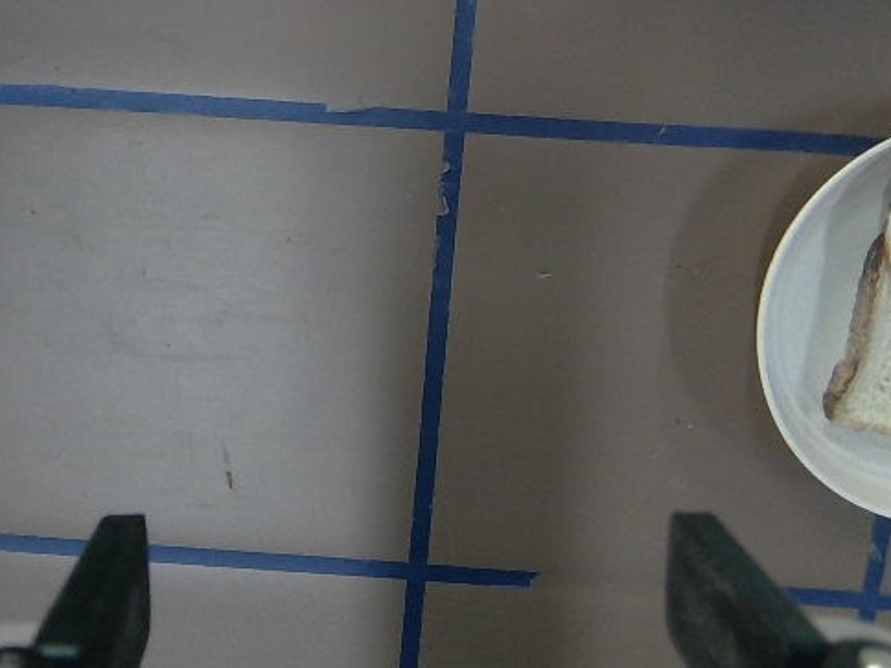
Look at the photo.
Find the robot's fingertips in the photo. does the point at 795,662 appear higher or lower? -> lower
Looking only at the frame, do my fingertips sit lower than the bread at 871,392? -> yes
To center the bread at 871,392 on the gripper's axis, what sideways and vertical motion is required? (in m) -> 0.248 m to the right, then 0.051 m down
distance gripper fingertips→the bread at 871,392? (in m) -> 0.358 m
